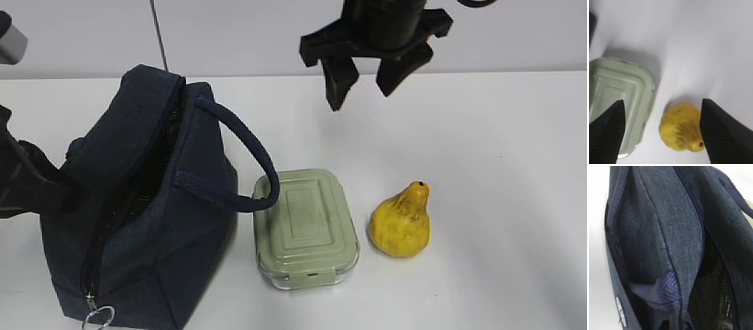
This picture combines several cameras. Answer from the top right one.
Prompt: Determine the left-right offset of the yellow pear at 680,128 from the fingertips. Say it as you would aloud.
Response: Right one inch.

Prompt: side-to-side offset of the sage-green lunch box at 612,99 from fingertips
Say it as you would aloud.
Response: Left three inches.

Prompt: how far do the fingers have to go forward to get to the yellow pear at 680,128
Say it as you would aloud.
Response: Three inches.

